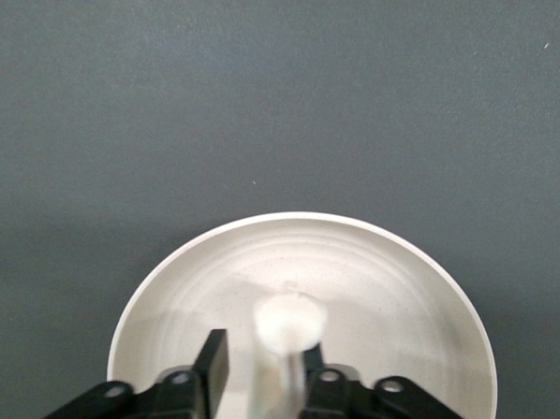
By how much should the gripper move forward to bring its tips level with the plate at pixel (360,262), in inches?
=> 0.9
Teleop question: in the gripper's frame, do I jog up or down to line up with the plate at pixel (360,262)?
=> up
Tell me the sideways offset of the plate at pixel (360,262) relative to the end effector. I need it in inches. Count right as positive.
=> 1.8
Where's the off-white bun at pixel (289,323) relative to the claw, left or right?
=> right
